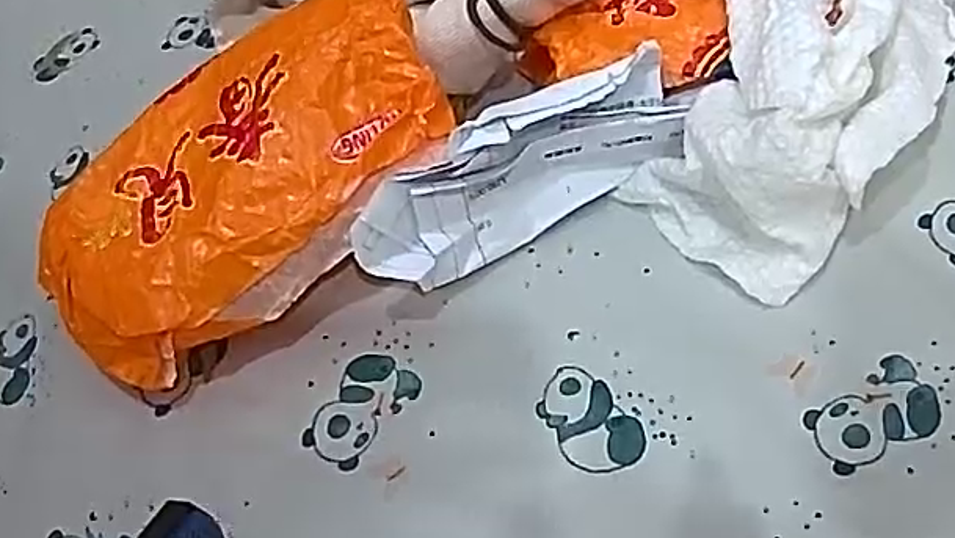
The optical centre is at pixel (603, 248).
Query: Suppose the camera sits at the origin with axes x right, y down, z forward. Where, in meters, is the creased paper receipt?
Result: (-0.024, -0.014, 0.271)
